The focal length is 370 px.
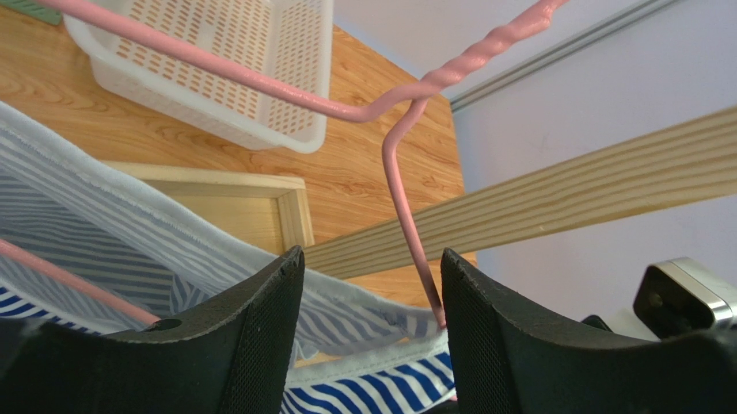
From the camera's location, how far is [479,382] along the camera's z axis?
9.3 centimetres

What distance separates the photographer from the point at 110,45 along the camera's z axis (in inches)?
15.72

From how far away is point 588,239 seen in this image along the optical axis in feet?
2.514

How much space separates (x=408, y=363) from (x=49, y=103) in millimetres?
415

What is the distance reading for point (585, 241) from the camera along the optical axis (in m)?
0.769

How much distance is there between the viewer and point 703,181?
0.204m

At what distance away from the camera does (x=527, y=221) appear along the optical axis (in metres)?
0.269

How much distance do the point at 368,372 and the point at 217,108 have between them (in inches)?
12.14

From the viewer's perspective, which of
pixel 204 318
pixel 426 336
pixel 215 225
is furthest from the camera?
pixel 215 225

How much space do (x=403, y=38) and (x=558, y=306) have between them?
2.150ft

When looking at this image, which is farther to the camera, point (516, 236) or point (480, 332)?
point (516, 236)

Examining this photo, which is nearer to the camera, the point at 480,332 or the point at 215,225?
the point at 480,332

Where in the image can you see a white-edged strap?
(346, 306)

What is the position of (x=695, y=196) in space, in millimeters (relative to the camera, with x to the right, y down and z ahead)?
(180, -8, 207)

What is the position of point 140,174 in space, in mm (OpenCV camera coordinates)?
(-219, -34, 349)

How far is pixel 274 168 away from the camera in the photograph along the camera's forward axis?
53.0cm

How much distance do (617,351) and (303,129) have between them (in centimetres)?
46.5

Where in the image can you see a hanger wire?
(402,198)

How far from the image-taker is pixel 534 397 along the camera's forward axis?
6.2cm
